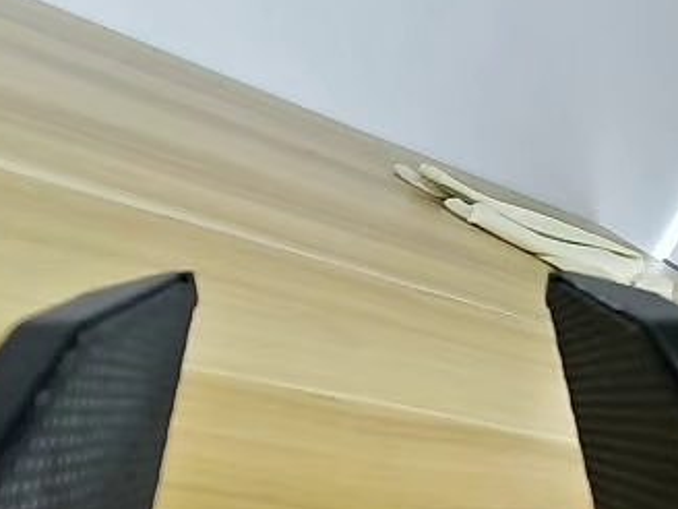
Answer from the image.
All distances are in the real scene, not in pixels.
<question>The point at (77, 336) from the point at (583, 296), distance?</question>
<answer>6.5 centimeters</answer>
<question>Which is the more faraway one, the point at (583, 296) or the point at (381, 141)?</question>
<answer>The point at (381, 141)</answer>
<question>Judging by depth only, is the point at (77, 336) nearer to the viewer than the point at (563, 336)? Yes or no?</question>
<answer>Yes</answer>
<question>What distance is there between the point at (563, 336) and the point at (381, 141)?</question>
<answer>68.6 centimeters</answer>
